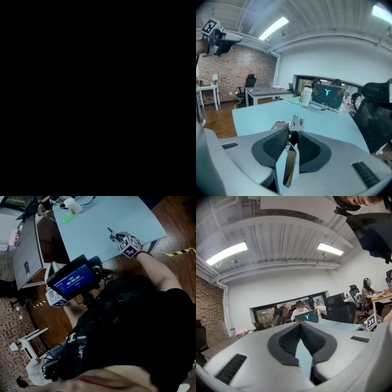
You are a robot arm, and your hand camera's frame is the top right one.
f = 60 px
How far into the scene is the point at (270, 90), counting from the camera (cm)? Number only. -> 121.5
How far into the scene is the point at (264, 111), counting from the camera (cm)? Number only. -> 38.7
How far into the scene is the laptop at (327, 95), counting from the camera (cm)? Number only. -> 59.3
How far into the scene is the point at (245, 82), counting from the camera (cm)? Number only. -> 182.9
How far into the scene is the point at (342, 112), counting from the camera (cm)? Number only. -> 56.7
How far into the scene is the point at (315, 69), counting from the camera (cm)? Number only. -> 178.5
